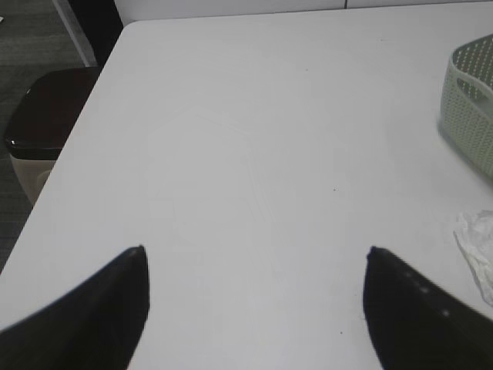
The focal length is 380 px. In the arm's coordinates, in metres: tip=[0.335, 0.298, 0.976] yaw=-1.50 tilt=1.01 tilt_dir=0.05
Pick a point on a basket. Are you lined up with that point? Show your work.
Basket: at (473, 127)
Spot straight below the gripper: below the picture
Gap right in the picture ≈ 0.222 m
Gap up in the picture ≈ 0.220 m
Picture right, in the arm's axes = (cos(yaw), sin(yaw)) = (cos(-1.50), sin(-1.50)) = (0.071, -0.997)
Picture up, in the arm's axes = (-sin(yaw), cos(yaw)) = (0.997, 0.071)
Move = gap right × picture right + gap up × picture up = 0.222 × (0.071, -0.997) + 0.220 × (0.997, 0.071) = (0.235, -0.206) m
New position = tip + move = (0.335, 0.298) + (0.235, -0.206) = (0.570, 0.092) m
Distance to move = √(0.235² + (-0.206)²) = 0.313 m
Lined up (within 0.02 m)? 0.313 ≥ 0.02, so no
